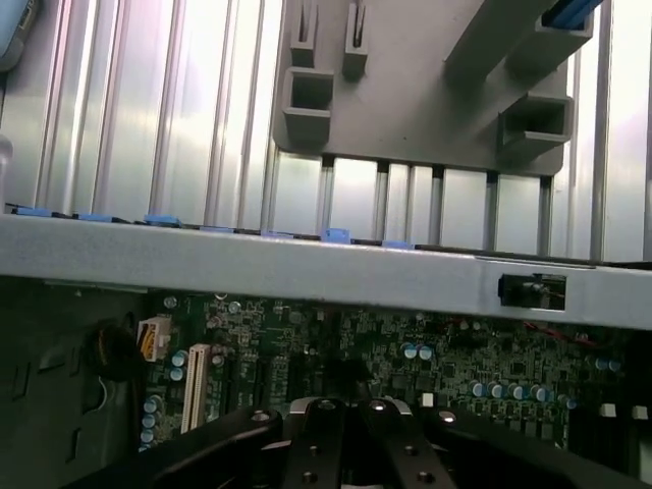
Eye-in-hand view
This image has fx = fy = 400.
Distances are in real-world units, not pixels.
The vector from the point at (x=544, y=346) to the point at (x=187, y=358) has a length of twenty-three centimetres.
The depth of the point at (x=572, y=290) is eleven centimetres.
A string stretched from the point at (x=411, y=99) to the point at (x=438, y=378) would measure nineteen centimetres.
The actual distance between the point at (x=380, y=182) and the point at (x=572, y=290) is close to nineteen centimetres.
In camera coordinates, the point at (x=411, y=99) has a depth of twenty-nine centimetres.
The point at (x=438, y=378) is at a depth of twenty-six centimetres.
The photo places the point at (x=334, y=132) at a depth of twenty-eight centimetres.
In this image, the depth of the point at (x=187, y=358) is roughly twenty-five centimetres.
